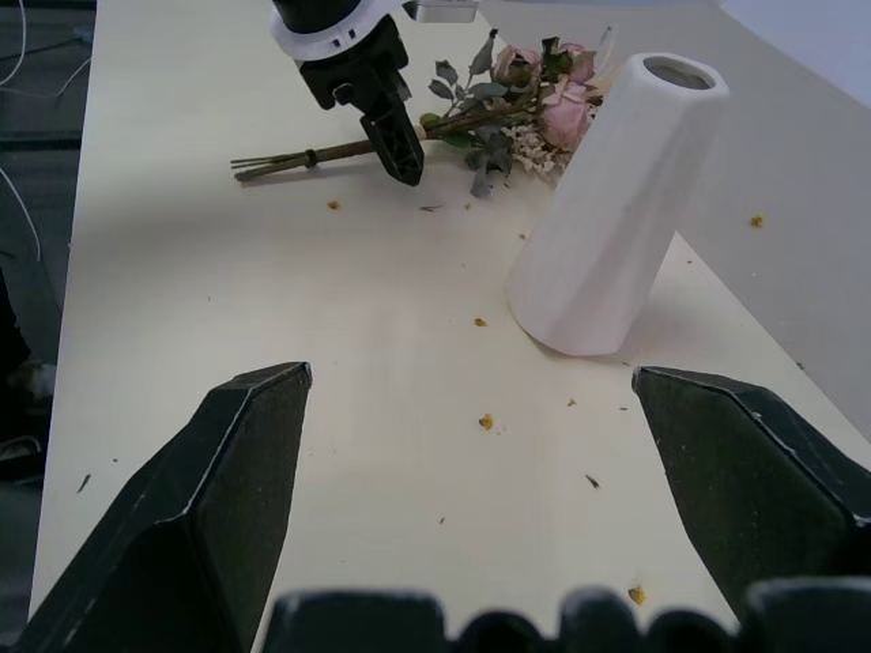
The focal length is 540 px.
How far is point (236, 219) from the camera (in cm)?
33.8
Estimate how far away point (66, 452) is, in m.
0.228
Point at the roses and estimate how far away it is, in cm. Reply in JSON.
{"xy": [530, 98], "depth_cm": 41.1}
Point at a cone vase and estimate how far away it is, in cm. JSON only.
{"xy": [613, 218], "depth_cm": 24.6}
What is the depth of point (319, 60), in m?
0.308
